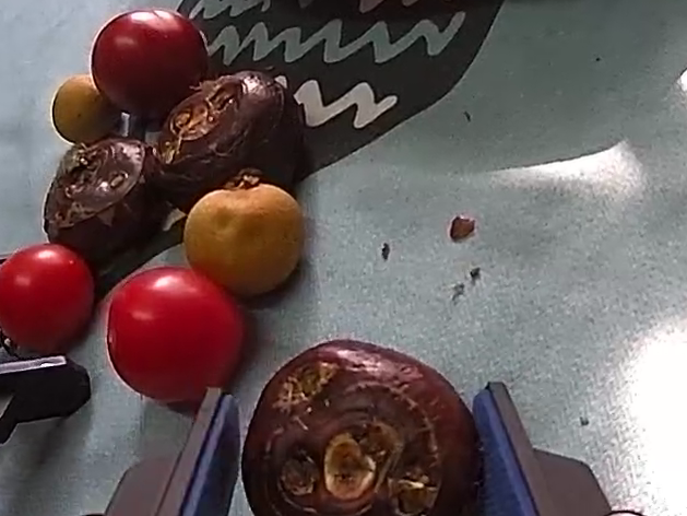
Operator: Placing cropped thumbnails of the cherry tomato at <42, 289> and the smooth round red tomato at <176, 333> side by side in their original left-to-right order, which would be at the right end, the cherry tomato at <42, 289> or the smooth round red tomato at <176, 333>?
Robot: the smooth round red tomato
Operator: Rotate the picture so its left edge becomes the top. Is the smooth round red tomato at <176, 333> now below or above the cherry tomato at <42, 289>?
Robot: below
